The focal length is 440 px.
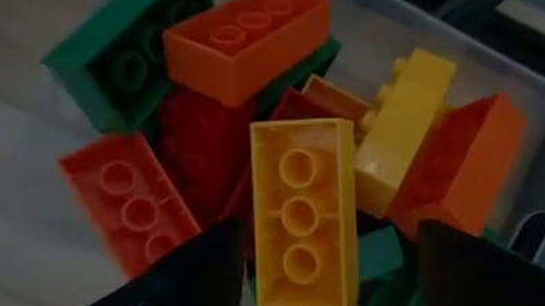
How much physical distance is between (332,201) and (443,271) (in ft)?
0.201

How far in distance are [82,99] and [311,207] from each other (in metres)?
0.086

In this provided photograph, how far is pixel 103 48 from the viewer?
5.70 inches

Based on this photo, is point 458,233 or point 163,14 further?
point 163,14

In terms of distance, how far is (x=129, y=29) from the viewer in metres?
0.151

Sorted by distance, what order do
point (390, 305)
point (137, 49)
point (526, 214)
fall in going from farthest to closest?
1. point (526, 214)
2. point (390, 305)
3. point (137, 49)

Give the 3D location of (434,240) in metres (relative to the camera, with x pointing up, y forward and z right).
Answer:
(-0.019, 0.092, 0.035)

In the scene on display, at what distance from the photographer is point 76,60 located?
5.58 inches

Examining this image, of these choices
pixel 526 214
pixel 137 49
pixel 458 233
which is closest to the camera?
pixel 458 233

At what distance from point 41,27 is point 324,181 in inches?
7.37

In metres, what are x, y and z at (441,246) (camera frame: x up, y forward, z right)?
(-0.019, 0.089, 0.035)

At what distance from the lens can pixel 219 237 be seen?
0.301ft

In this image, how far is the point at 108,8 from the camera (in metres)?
0.158

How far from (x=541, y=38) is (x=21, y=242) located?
0.295 m

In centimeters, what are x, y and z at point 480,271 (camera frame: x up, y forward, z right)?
(-2.1, 7.5, 3.6)

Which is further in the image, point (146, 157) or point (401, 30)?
point (401, 30)

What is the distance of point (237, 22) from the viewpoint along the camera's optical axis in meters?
0.163

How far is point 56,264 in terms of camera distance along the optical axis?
0.240 metres

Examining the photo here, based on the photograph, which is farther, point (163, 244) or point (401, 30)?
point (401, 30)

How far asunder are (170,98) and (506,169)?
5.14 inches

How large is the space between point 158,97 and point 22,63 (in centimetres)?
12.7

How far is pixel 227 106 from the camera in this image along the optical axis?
0.518ft

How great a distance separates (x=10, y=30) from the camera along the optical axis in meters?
0.244
